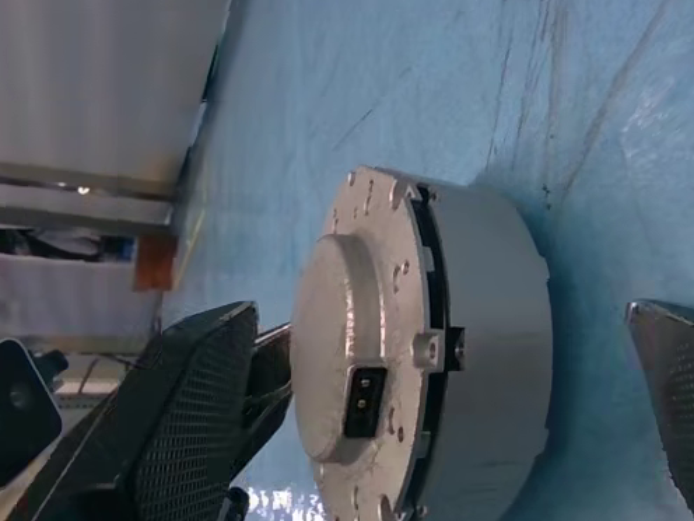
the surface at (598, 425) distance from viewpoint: 112 mm.
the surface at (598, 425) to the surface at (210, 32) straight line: 689 mm.
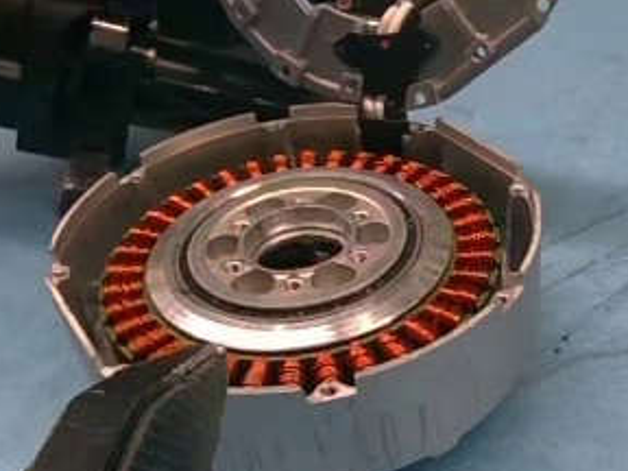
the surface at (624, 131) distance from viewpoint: 239 mm.
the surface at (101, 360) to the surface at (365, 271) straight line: 49 mm.
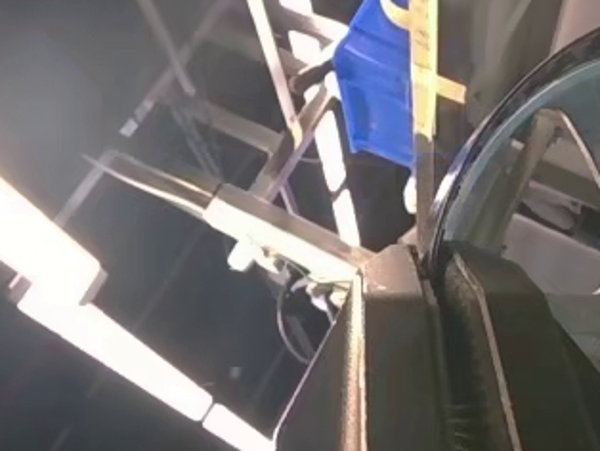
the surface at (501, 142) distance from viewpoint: 104 mm.
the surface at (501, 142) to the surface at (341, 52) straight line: 689 mm.
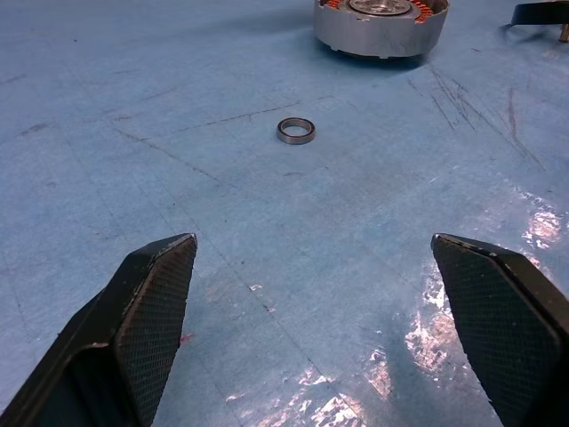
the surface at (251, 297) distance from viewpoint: 122 mm.
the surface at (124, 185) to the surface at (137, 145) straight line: 32 mm.
